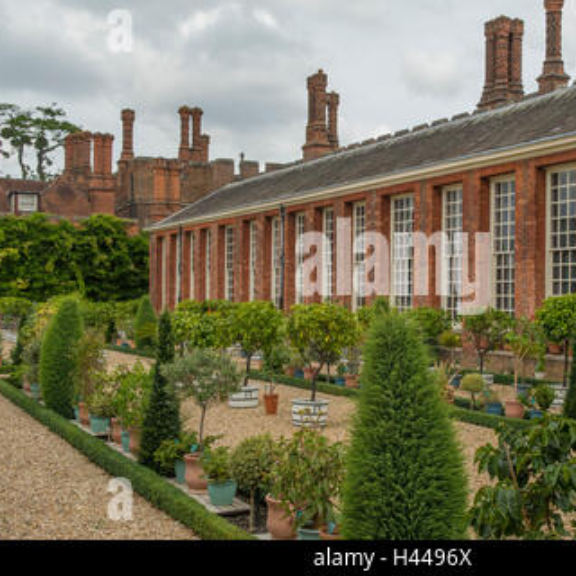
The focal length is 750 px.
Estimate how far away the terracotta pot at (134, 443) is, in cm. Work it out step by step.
Edges: (134, 427), (136, 455)
Real span ≈ 40.9 cm
Span in the image = sqrt((136 - 134)^2 + (455 - 427)^2) = 28 px
Distance = focal length * real span / span in the image = 750 * 40.9 / 28 = 1095.5 cm
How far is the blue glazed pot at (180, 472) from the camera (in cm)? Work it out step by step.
Edges: (179, 458), (179, 483)
Real span ≈ 32.4 cm
Span in the image = 483 - 458 = 25 px
Distance = focal length * real span / span in the image = 750 * 32.4 / 25 = 972.0 cm
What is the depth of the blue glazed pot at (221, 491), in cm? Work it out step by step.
Edges: (207, 492), (236, 492)
Real span ≈ 32.0 cm
Span in the image = 236 - 207 = 29 px
Distance = focal length * real span / span in the image = 750 * 32.0 / 29 = 827.6 cm
